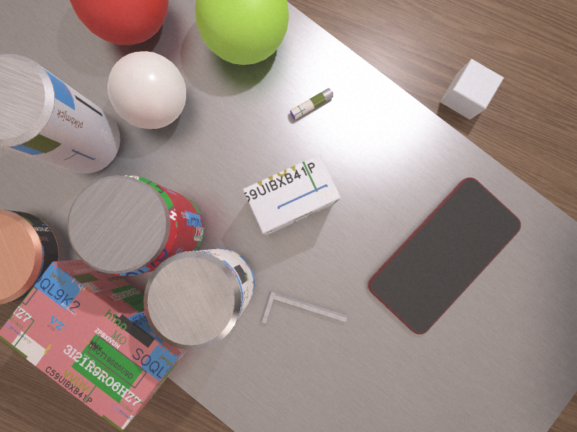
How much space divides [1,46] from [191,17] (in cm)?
19.1

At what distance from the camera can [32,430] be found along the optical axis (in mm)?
392

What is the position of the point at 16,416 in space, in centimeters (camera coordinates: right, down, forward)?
(-25.7, 19.0, 39.3)

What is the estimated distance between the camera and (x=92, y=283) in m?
0.340

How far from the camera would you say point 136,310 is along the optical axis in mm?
350

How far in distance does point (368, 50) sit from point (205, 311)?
0.301 meters

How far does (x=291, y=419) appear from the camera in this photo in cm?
39.0

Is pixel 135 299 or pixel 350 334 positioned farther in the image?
pixel 350 334

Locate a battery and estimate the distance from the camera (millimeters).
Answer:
(311, 103), 399 millimeters

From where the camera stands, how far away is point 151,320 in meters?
0.277

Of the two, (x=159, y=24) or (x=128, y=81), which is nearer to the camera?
(x=128, y=81)

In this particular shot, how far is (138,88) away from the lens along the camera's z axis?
1.126 feet

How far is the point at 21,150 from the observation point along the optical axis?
0.299 m

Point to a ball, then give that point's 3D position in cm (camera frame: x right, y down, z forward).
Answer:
[146, 90], at (-11.8, -10.4, 34.5)

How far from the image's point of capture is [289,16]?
41.5 cm

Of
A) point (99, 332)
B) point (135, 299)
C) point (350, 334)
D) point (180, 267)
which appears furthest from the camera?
point (350, 334)

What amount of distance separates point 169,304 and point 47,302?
118 millimetres

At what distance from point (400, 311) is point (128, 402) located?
24.4cm

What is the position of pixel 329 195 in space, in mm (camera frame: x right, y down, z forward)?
(33, -17, 339)
